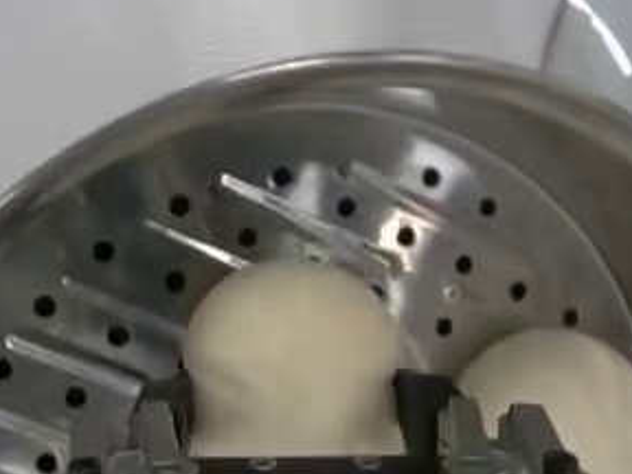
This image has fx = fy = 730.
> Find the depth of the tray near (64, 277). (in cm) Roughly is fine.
~22 centimetres
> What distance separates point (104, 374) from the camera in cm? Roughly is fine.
~23 centimetres
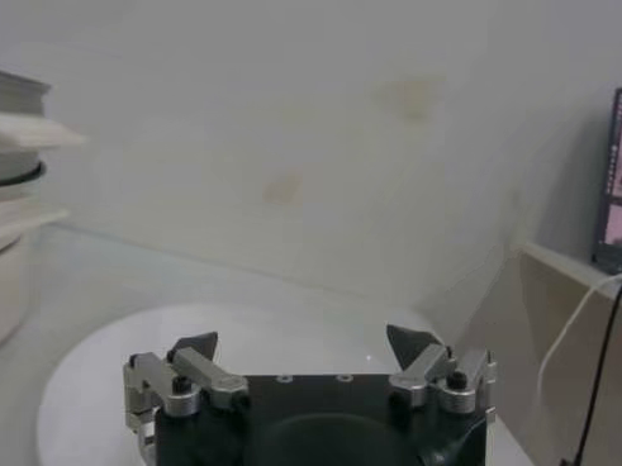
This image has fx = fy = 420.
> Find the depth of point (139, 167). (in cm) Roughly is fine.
~62 centimetres
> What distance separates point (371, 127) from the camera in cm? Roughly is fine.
~63 centimetres
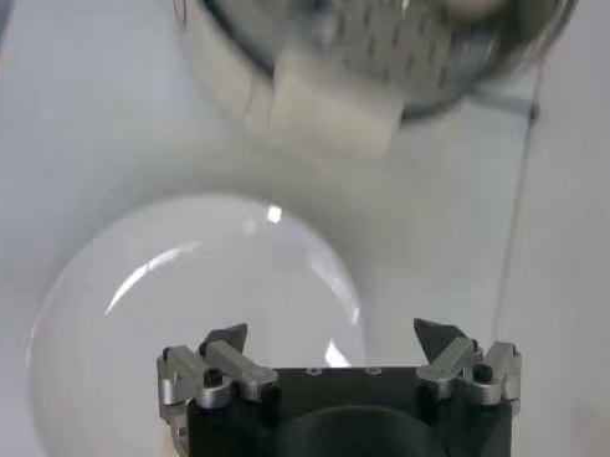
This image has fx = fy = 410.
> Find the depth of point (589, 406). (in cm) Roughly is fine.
~48 centimetres
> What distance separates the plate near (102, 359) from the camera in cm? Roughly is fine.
~37 centimetres
